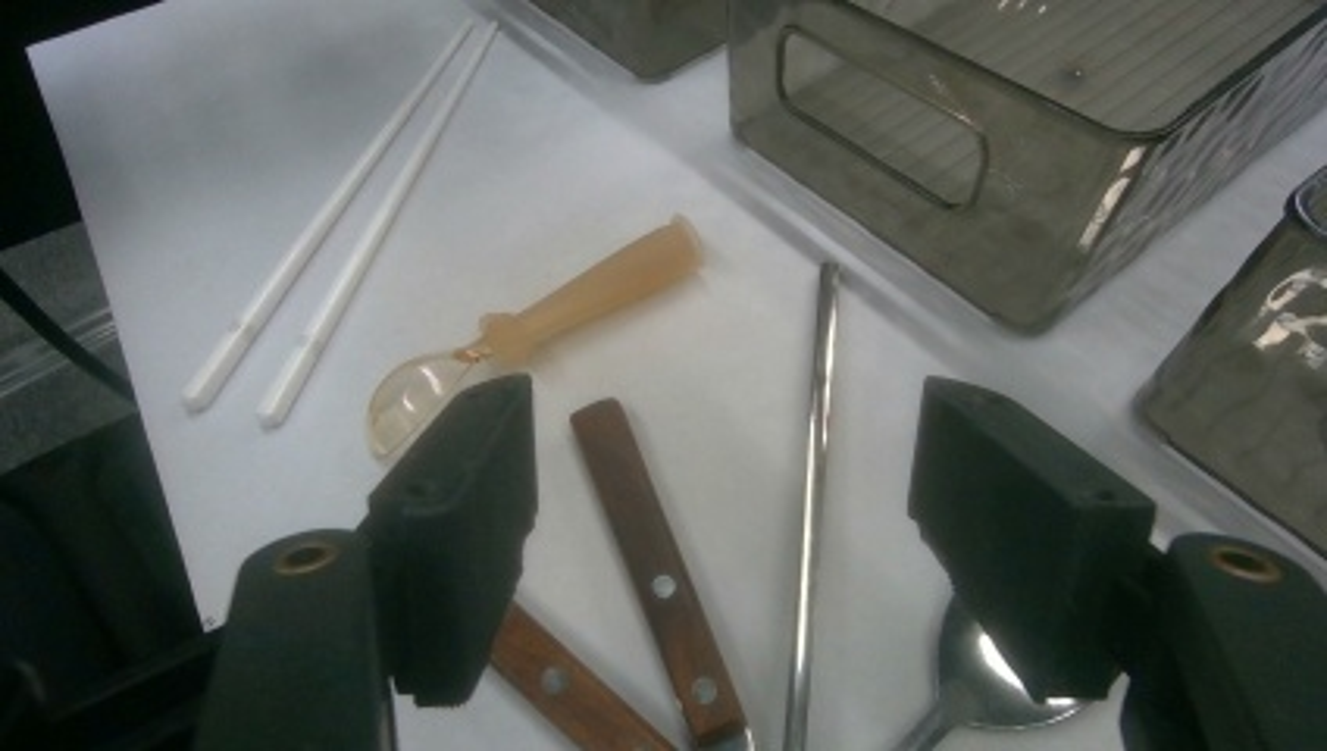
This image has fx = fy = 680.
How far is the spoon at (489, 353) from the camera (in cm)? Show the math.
Actual size ~ 12.6 cm
Edges: (368, 427), (691, 230)
Size in pixels = sqrt((691 - 368)**2 + (427 - 230)**2) = 378 px
Distance = focal length * actual size / size in pixels = 680 * 12.6 / 378 = 22.7 cm
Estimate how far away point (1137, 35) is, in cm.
29.7
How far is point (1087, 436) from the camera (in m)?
0.20
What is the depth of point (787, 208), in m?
0.26
